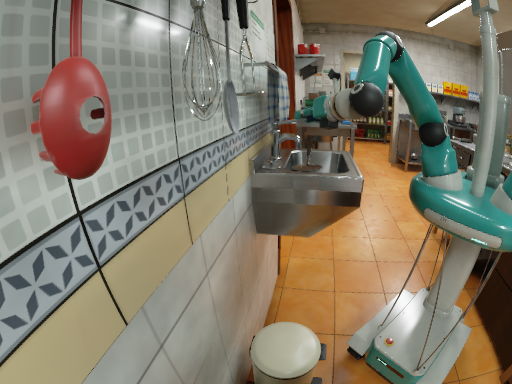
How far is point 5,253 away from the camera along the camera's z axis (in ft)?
0.371

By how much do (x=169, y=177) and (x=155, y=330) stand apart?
0.235m

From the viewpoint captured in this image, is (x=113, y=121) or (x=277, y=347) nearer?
(x=113, y=121)

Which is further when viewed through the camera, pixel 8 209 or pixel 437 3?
pixel 437 3

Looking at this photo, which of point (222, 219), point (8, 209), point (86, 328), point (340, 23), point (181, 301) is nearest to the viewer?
point (8, 209)

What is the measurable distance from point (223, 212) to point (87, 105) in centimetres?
42.5

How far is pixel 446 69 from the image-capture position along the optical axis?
329.5 cm

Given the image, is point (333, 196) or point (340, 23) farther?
point (340, 23)

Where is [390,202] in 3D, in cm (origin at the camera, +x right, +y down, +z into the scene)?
(160.2, 12.5, 263.8)

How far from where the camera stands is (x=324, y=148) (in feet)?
14.812

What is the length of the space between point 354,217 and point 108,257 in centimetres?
243.5

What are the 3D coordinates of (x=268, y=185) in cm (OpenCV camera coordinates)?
(4.0, -2.1, 78.7)

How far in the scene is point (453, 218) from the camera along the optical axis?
538 mm

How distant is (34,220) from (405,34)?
204.84 inches

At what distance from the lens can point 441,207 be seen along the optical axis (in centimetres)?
57.4

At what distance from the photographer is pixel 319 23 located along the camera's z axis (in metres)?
3.652

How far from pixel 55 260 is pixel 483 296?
187.9cm

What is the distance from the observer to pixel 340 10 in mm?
2918

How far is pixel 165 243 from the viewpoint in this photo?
1.133 ft

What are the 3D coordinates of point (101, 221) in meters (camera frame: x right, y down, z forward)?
(-0.161, 0.031, 0.222)

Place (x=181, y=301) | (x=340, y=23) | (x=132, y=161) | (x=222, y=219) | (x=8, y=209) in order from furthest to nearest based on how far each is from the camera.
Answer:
(x=340, y=23) → (x=222, y=219) → (x=181, y=301) → (x=132, y=161) → (x=8, y=209)

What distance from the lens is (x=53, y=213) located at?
0.535ft

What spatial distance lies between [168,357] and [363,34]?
4.936 m
